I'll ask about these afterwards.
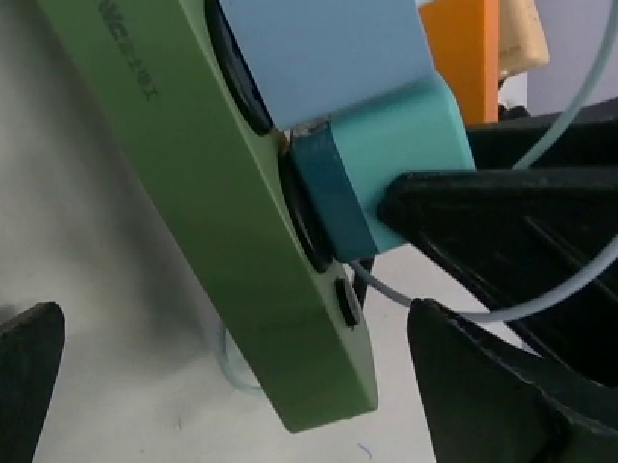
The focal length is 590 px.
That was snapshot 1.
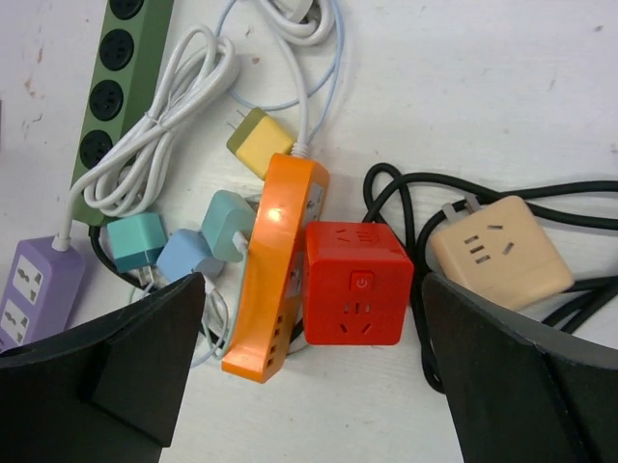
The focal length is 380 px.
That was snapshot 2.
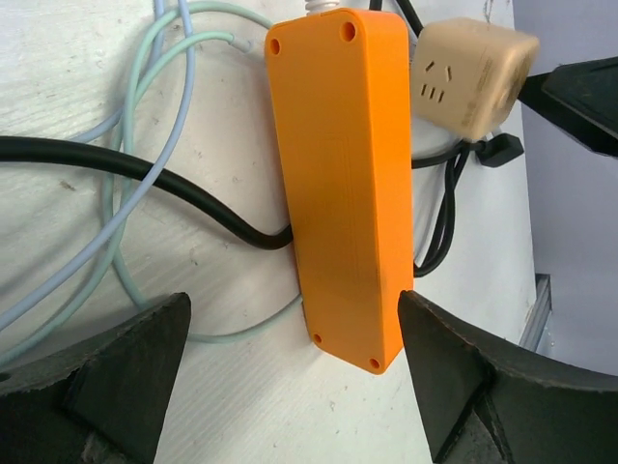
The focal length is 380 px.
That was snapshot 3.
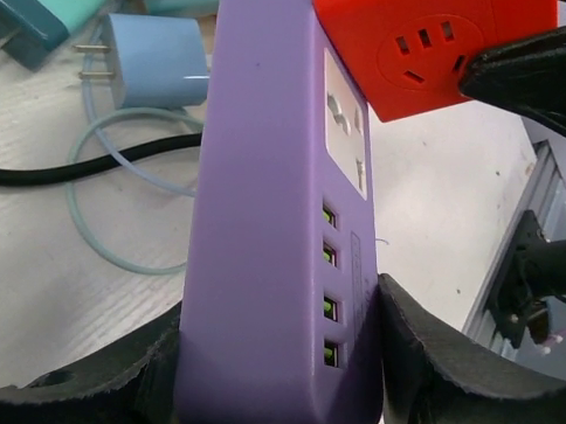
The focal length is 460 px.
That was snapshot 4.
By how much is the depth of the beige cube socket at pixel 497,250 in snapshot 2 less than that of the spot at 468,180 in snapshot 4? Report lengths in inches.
11.2 in.
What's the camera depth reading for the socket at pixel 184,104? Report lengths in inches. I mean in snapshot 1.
5.2 in.
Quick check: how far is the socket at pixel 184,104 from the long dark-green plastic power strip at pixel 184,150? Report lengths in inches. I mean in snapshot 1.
0.5 in.
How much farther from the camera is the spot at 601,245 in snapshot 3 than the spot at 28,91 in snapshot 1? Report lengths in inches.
16.7 in.
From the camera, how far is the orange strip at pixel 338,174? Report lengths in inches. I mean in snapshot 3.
6.0 in.
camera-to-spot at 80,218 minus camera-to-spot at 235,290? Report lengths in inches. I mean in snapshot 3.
-1.9 in.
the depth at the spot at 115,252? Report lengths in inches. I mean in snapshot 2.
12.7 in.
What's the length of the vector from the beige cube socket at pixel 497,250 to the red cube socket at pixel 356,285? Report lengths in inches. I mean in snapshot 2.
3.1 in.
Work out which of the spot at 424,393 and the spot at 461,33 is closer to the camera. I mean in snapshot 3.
The spot at 424,393.
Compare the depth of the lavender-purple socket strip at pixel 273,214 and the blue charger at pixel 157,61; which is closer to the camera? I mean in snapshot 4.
The lavender-purple socket strip.
